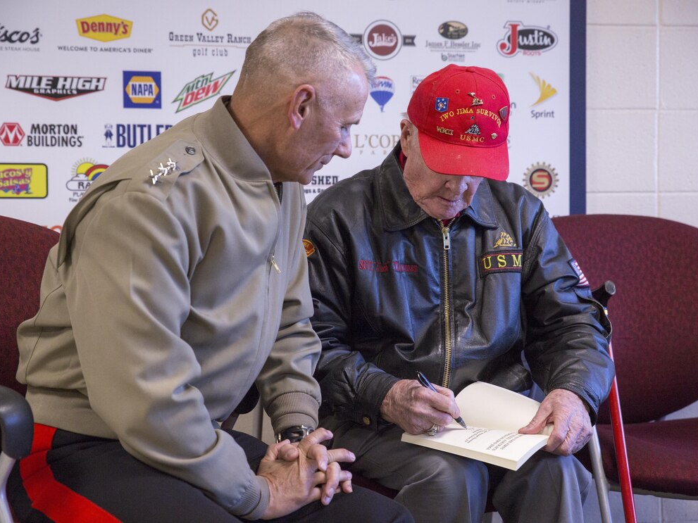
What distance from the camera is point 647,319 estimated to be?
7.27 feet

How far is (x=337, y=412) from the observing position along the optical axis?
1773 millimetres

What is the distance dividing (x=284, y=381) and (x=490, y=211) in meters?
0.70

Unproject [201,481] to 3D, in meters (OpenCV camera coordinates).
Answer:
(-0.23, 0.34, 1.15)

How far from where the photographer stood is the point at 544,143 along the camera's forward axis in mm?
2390

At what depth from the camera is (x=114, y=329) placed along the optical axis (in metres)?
1.11

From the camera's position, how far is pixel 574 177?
2.40 m

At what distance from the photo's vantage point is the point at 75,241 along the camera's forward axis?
4.09 ft

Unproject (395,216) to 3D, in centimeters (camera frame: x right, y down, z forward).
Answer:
(11, -11, 184)

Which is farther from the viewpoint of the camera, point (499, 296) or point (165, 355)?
point (499, 296)

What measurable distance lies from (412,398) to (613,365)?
1.89 ft

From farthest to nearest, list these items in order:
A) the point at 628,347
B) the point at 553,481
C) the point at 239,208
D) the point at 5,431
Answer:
the point at 628,347, the point at 553,481, the point at 239,208, the point at 5,431

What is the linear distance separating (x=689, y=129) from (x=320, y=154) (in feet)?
5.38

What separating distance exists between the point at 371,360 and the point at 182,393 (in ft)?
2.45

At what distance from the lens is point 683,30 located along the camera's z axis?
2474 mm

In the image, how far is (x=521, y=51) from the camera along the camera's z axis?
237 cm

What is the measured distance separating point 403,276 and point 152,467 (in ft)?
2.70

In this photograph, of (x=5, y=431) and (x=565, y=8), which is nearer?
(x=5, y=431)

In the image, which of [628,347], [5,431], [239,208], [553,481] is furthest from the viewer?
[628,347]

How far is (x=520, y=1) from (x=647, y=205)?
80cm

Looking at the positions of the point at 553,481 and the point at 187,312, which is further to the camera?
the point at 553,481

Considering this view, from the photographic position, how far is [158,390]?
1110mm

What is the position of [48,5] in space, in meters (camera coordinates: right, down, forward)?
(-0.88, -0.75, 2.18)
